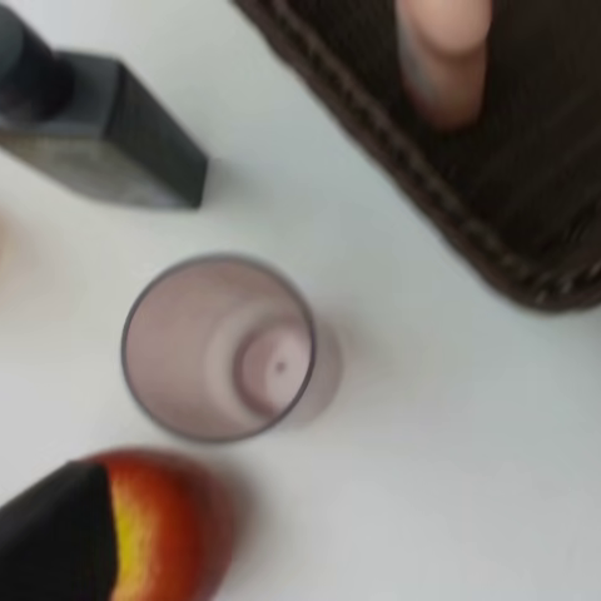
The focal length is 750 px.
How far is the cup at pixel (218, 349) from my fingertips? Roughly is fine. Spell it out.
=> Twenty-four centimetres
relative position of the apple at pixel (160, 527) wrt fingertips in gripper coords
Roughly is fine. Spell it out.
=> Left nine centimetres / down eleven centimetres / forward fourteen centimetres
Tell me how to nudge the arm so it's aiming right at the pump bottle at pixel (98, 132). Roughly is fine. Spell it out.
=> Left eleven centimetres / up three centimetres
